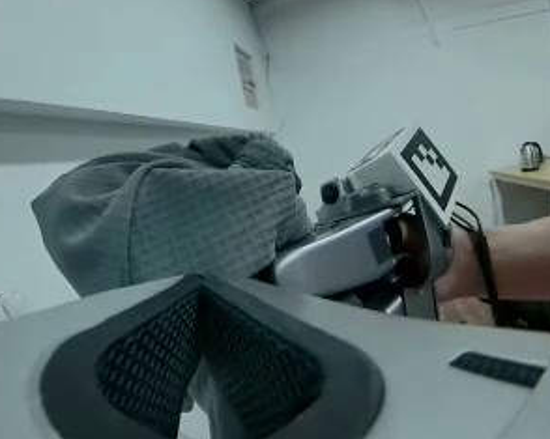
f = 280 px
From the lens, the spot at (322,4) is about 235 cm away.
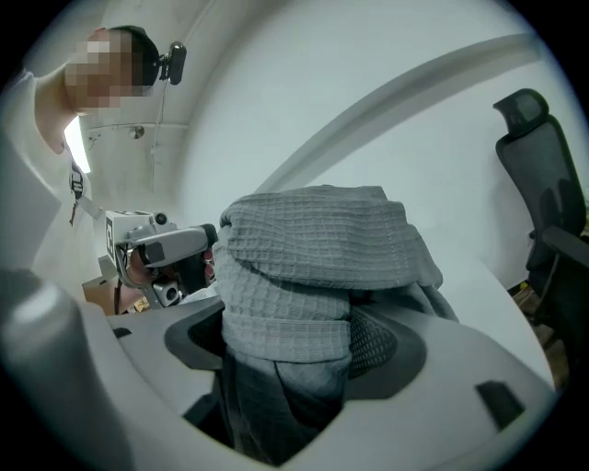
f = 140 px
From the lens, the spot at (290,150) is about 75 cm away.
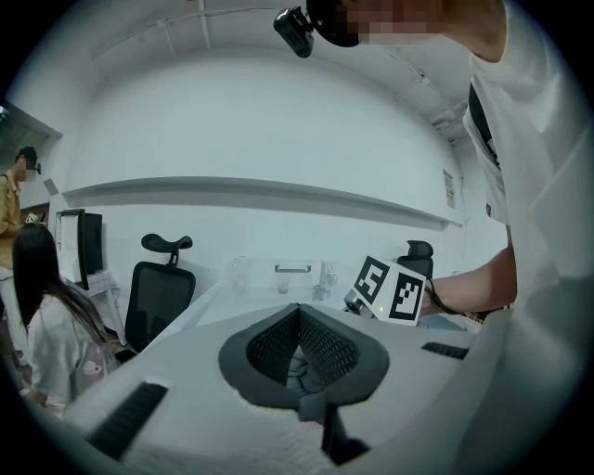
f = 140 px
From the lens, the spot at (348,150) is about 95 cm away.
